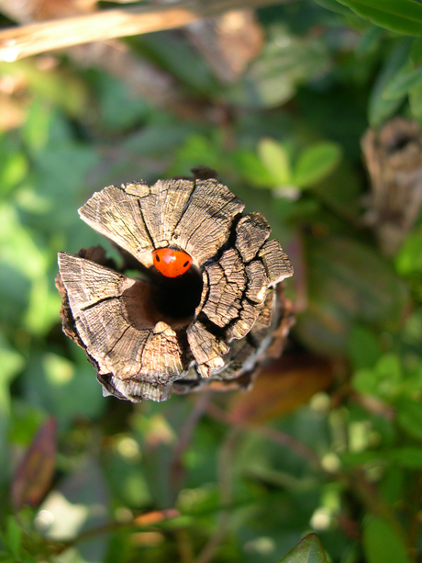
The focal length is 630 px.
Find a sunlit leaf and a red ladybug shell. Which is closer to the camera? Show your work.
Sunlit leaf: pixel (381, 82), depth ≈ 13.3 cm
Red ladybug shell: pixel (171, 262), depth ≈ 8.9 cm
Compare the depths: 8.9 < 13.3
Answer: red ladybug shell
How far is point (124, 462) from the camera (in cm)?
18.3
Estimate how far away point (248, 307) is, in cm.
8.6
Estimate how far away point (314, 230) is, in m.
0.166
